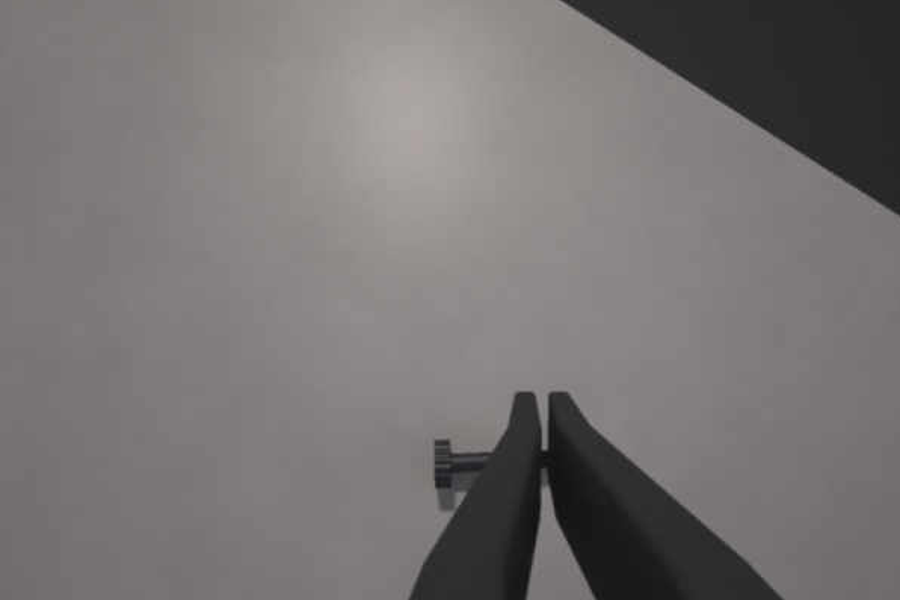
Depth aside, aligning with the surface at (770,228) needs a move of 122 mm right and 43 mm up.
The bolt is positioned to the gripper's left.
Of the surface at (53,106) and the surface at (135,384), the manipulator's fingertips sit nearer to the surface at (135,384).
